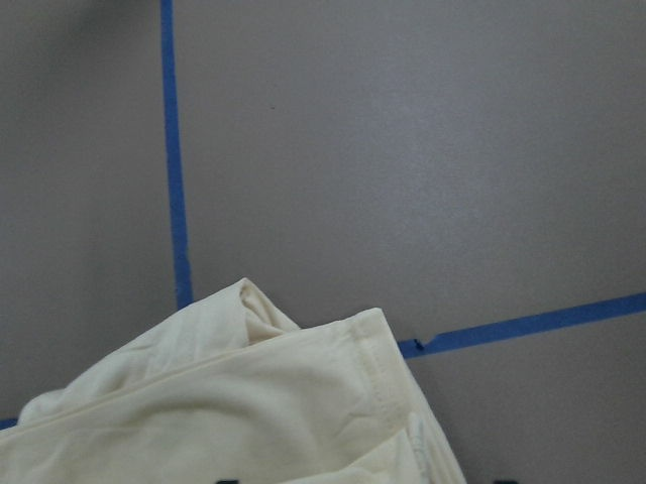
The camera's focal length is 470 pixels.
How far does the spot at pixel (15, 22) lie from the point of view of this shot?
40.2cm
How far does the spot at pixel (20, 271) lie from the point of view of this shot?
29.7cm
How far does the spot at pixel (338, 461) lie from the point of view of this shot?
23.3cm
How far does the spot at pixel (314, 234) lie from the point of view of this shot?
29.2cm
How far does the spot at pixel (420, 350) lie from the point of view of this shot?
25.6cm
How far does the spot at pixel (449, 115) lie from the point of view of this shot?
32.1cm
